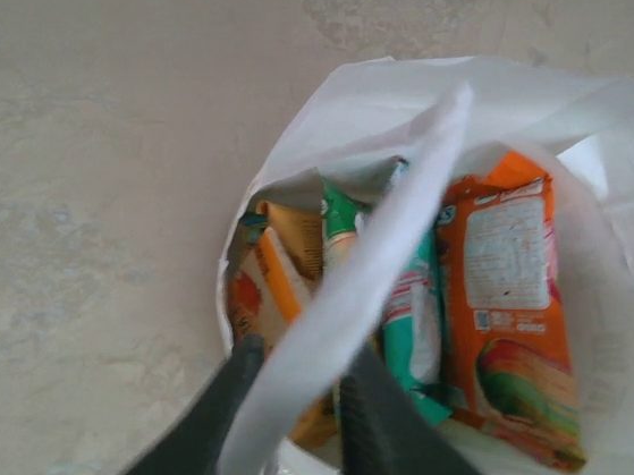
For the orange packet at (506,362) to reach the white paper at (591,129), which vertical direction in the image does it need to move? up
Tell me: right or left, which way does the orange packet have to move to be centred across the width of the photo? left
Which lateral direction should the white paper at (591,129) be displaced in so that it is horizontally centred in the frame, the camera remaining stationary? left
